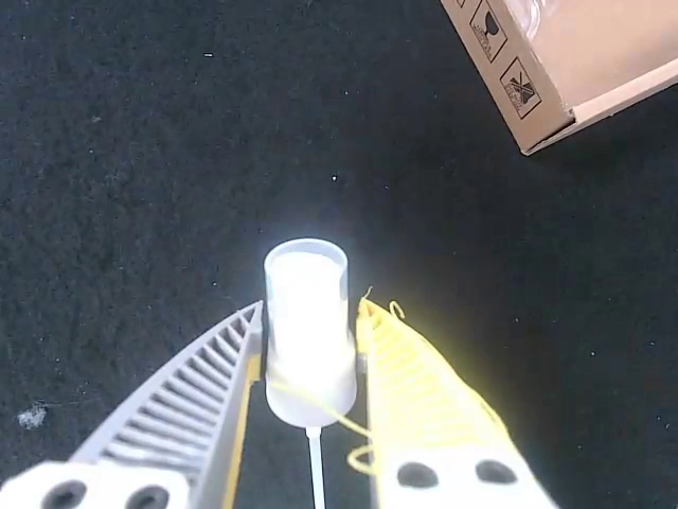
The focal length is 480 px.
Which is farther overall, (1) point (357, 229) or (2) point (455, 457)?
(1) point (357, 229)

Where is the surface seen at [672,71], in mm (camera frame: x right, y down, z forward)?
(132, -68, 183)

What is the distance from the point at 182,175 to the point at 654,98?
0.242 meters

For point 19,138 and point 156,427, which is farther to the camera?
point 19,138

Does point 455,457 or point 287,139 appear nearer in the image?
point 455,457

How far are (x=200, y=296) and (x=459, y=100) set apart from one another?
6.51 inches

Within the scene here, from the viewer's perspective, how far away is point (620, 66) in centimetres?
24.3

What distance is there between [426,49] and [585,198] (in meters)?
0.110

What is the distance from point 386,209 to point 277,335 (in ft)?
0.443

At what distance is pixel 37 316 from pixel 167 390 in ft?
0.605

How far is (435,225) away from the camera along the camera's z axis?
24.3 cm

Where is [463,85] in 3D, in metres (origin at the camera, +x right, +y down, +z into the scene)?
(0.071, -0.084, 0.249)

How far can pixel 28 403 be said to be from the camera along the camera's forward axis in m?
0.238

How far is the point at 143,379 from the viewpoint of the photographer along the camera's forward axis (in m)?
0.238

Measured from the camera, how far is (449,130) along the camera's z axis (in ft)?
0.811

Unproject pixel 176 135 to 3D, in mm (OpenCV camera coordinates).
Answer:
(-77, -59, 251)

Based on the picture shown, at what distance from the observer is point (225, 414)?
0.297ft

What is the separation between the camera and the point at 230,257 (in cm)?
24.4

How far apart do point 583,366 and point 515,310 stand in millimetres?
41

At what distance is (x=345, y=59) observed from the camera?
0.827 feet

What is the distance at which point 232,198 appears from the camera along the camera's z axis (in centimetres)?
24.7
